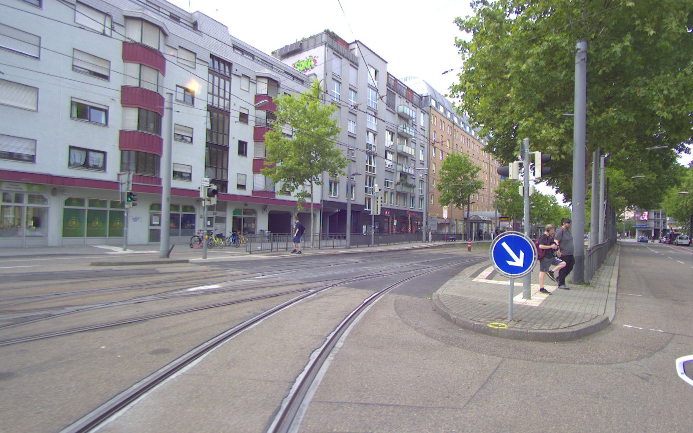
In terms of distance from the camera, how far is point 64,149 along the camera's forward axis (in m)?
20.7

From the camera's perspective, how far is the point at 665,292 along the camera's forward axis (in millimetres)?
9087

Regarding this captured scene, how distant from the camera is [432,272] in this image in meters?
12.1

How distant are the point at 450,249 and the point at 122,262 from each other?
20.5 m

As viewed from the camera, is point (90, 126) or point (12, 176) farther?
point (90, 126)

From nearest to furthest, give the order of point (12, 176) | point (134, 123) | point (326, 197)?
point (12, 176) → point (134, 123) → point (326, 197)

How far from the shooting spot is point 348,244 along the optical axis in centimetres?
2361

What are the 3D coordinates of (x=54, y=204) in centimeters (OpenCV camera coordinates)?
(-1685, -79, 2035)

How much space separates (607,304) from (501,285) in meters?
2.48

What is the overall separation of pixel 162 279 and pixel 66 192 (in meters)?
16.8

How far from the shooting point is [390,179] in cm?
5215

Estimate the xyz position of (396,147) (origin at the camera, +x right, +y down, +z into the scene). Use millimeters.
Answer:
(7013, -10288, 53051)

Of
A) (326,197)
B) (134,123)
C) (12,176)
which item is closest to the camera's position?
(12,176)

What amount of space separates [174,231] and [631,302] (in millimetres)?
26496

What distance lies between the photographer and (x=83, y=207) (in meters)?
21.5

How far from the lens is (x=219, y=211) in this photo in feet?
95.3

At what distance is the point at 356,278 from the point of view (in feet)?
33.8

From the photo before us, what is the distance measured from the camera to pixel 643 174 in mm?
46122

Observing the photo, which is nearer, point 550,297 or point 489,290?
point 550,297

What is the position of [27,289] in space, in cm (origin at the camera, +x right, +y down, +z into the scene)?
(-657, 139, 726)

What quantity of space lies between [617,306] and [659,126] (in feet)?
28.4

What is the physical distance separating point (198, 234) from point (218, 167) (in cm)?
552

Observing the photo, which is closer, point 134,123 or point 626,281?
point 626,281
